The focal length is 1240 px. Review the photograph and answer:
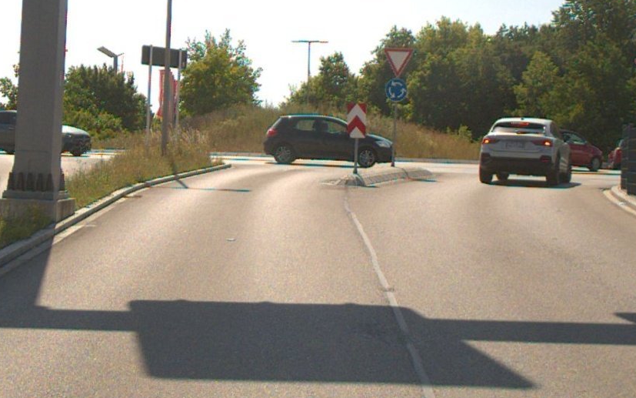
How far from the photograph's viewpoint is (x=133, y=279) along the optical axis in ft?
37.4

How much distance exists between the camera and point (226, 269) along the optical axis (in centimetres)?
1226

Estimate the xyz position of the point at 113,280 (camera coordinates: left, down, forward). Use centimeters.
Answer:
(185, 71, 1119)

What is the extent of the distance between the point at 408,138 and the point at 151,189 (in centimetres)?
3449

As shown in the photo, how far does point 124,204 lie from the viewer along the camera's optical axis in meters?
19.6

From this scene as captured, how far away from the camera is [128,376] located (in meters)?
7.19

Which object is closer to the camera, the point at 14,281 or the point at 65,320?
the point at 65,320

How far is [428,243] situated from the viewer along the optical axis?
49.4 feet

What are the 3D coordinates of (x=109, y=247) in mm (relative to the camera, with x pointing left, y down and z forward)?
(2335, 526, 13859)

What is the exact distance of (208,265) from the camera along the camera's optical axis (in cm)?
1259

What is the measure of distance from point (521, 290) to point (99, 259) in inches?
169

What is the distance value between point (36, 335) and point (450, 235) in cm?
836

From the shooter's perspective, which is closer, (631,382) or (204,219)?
(631,382)

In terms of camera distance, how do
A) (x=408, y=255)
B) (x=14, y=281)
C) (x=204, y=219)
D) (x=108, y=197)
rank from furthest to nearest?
(x=108, y=197) > (x=204, y=219) > (x=408, y=255) > (x=14, y=281)

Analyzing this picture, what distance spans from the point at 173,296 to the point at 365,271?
254 centimetres

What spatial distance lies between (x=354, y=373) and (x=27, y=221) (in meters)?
7.96

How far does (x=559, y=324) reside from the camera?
379 inches

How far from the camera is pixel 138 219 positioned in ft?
56.8

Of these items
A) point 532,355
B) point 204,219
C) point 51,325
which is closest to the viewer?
point 532,355

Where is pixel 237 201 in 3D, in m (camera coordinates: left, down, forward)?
(1.37, 0.04, 21.02)

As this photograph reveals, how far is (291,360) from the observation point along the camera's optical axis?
7.87 meters

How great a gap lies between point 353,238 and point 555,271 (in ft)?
10.7
